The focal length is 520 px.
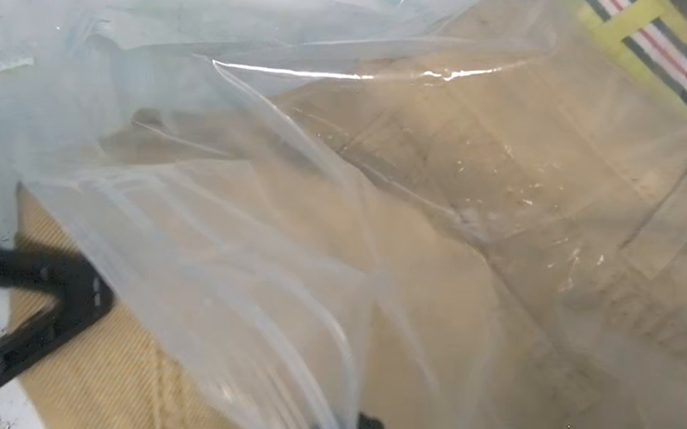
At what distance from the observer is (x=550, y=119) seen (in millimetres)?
238

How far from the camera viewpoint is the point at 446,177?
0.792ft

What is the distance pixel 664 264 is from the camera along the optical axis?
21.0cm

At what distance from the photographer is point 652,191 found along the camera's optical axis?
22.1 centimetres

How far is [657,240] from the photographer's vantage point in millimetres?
214

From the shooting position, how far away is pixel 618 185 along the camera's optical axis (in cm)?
22.3

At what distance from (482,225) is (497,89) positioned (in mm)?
63

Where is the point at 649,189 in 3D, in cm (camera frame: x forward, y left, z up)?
(22.1, -12.8, 1.1)

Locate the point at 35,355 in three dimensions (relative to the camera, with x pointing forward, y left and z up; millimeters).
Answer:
(158, 91, -38)

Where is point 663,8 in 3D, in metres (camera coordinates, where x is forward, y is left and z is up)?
(0.239, -0.151, 0.091)

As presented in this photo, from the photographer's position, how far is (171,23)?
374 mm

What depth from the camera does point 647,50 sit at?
0.783ft

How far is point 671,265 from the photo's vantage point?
20.9cm
